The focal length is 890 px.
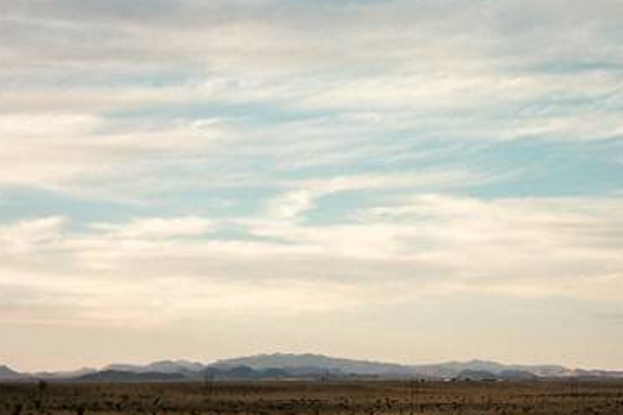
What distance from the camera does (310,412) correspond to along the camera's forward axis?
232 feet

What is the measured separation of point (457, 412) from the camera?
72.0 meters

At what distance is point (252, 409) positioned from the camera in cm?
7626

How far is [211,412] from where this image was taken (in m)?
70.9

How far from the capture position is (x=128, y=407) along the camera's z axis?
76.0 metres

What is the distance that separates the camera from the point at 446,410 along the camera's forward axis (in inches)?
2959

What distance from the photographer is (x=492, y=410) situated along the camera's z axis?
7527cm
